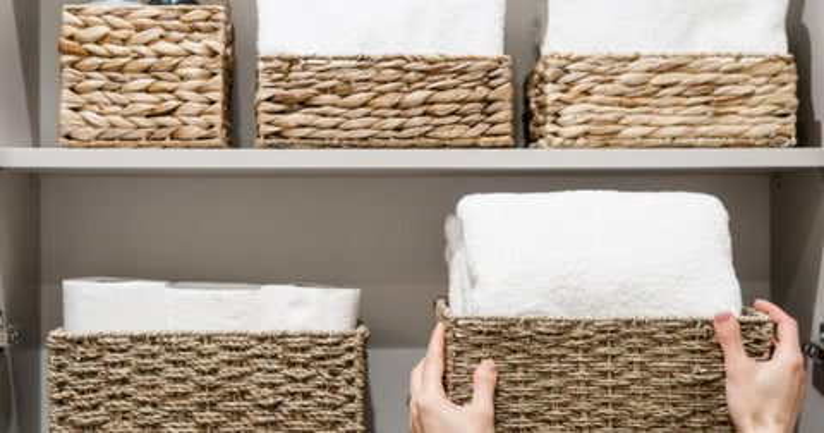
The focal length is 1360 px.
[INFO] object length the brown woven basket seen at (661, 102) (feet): 0.9
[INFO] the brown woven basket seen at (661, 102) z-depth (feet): 4.8
